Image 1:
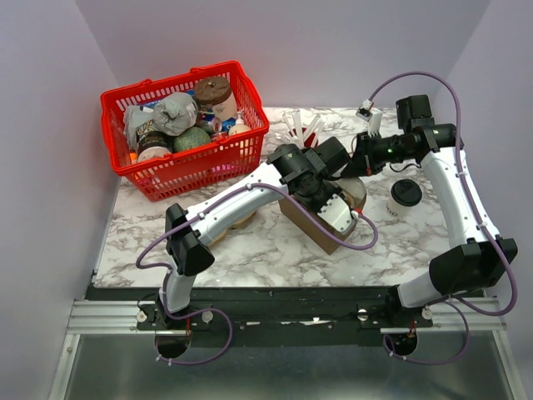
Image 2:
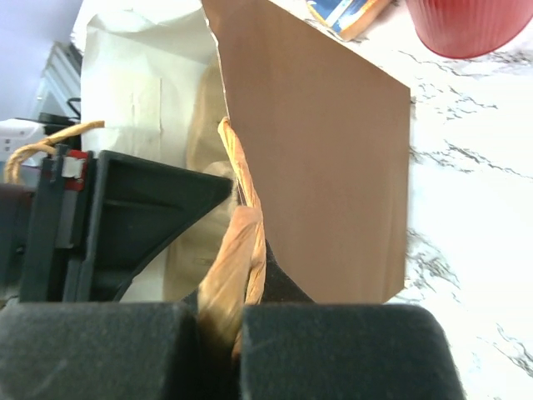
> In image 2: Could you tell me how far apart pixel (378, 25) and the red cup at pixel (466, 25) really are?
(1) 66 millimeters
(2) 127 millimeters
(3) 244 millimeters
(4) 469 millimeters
2
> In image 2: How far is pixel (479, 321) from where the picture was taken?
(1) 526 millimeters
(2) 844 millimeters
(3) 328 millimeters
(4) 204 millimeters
3
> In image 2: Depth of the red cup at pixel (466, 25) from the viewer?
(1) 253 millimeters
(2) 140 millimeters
1
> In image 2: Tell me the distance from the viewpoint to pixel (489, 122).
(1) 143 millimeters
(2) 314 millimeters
2
